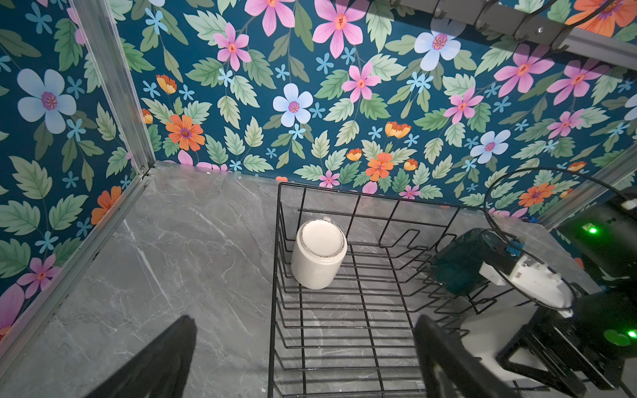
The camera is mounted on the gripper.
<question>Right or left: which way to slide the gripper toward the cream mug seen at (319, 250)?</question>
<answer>Right</answer>
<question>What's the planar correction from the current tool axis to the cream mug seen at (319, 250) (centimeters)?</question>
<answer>Right by 1.7 cm, down by 12.7 cm</answer>
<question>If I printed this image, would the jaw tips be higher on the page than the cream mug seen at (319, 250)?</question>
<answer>No</answer>
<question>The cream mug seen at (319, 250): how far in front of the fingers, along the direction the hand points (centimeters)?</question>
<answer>About 20.5 cm</answer>
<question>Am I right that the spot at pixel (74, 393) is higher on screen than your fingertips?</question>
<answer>No</answer>
